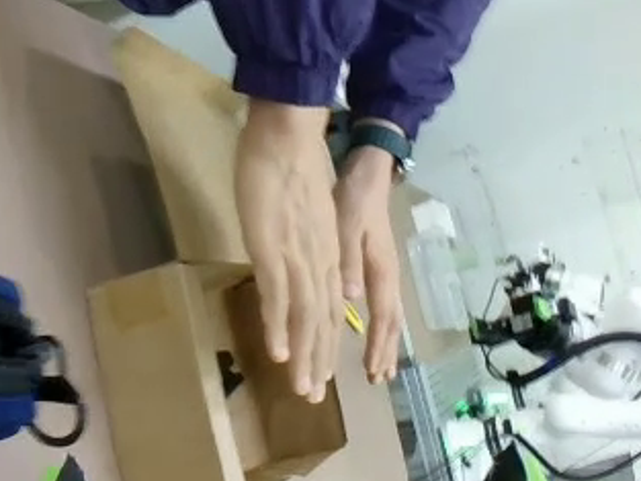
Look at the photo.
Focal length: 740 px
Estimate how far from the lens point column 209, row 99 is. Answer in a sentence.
Measured from the camera, point column 209, row 99 is 66.5 centimetres away.
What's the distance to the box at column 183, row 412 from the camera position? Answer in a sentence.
Seen from the camera, the box at column 183, row 412 lies at a depth of 49.5 centimetres.
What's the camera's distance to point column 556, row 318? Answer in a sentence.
The z-distance from the camera to point column 556, row 318 is 105.0 centimetres.
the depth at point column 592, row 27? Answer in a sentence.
Measured from the camera, point column 592, row 27 is 328.6 centimetres away.
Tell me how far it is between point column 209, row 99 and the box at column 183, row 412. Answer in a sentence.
Between point column 209, row 99 and the box at column 183, row 412, the distance is 30.1 centimetres.
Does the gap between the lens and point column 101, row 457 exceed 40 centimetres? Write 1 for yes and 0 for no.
1
